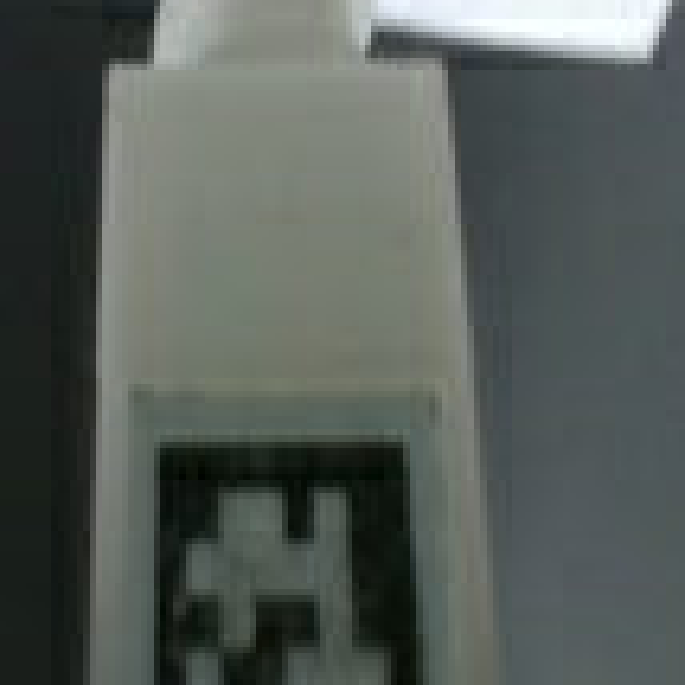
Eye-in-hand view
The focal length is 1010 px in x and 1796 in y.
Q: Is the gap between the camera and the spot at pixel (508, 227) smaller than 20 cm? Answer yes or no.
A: no
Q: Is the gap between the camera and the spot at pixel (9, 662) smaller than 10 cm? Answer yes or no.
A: no
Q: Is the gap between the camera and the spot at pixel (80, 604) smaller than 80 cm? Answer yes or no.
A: yes
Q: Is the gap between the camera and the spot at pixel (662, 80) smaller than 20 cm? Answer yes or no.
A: no
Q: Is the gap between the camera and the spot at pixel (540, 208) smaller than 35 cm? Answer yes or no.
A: yes
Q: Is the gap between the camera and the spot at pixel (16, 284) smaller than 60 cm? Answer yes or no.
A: yes
